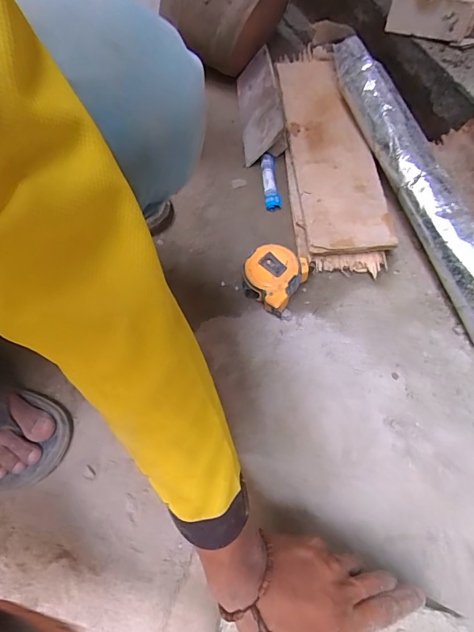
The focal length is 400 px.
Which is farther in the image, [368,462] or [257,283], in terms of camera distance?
[257,283]

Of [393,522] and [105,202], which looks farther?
[393,522]

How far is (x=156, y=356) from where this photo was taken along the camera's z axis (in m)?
0.192

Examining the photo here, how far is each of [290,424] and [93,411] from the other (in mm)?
236

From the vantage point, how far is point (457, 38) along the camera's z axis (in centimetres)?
51.7

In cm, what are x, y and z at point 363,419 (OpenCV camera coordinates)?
(15.1, 12.4, 47.6)

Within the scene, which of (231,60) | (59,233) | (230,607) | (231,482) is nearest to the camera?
(59,233)

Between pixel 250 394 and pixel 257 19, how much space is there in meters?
0.510

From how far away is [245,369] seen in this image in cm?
49.6

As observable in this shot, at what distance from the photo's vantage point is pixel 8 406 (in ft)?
1.430

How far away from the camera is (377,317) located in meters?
0.532

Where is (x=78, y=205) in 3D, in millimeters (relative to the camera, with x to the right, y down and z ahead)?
(-61, -43, 154)

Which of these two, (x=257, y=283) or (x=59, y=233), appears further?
(x=257, y=283)

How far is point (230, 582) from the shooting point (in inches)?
10.98

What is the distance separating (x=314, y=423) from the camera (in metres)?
0.470

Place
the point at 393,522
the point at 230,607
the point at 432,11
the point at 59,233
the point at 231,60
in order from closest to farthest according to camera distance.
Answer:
1. the point at 59,233
2. the point at 230,607
3. the point at 393,522
4. the point at 432,11
5. the point at 231,60

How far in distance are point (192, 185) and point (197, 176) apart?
1.6 centimetres

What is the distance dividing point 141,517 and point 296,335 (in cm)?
27.9

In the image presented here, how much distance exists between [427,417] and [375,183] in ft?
1.070

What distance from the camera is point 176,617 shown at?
15.52 inches

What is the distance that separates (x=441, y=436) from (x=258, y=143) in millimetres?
478

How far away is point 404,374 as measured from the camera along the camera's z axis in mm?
505

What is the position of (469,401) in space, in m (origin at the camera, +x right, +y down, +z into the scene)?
(0.286, 0.105, 0.491)
